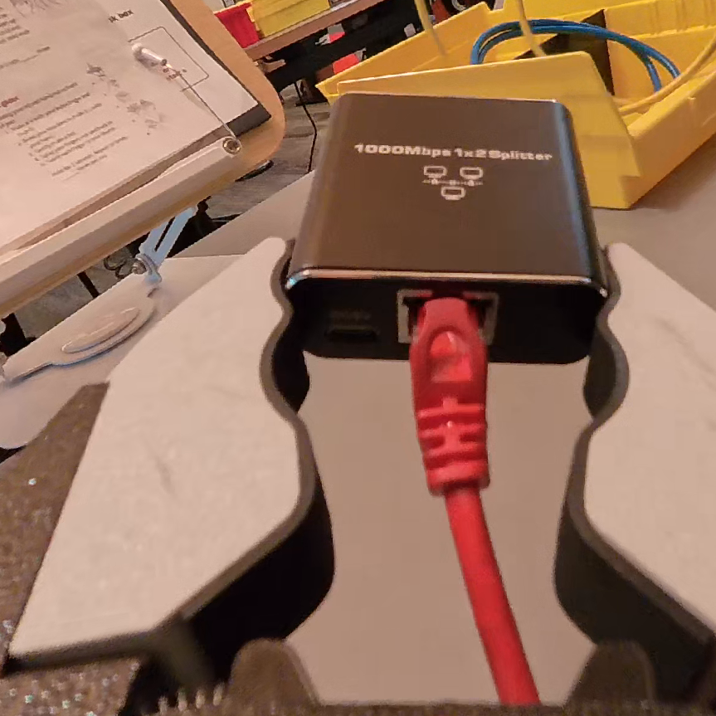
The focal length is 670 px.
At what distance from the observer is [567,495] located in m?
0.07

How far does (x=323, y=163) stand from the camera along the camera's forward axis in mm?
126

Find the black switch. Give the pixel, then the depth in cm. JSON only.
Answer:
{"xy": [448, 189], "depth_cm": 11.9}

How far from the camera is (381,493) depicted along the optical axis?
0.28 metres

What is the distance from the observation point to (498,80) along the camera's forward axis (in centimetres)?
38.7

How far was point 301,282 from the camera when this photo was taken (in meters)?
0.11

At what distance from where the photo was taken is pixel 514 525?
23.9 centimetres

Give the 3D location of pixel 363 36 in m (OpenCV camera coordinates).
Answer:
(0.040, -1.055, 2.092)

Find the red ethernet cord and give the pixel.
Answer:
(452, 405)

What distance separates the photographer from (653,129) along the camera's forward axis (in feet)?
1.16

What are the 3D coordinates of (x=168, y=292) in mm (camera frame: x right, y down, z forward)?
(-148, -60, 575)

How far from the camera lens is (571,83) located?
0.35 metres
